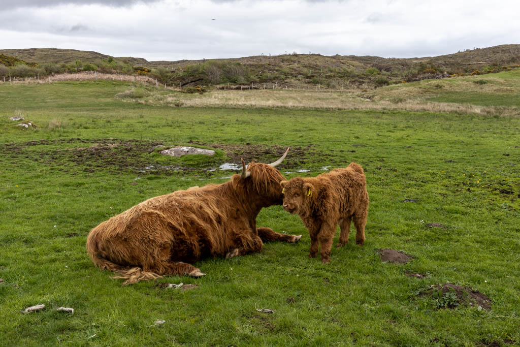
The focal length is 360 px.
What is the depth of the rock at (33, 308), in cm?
456.6
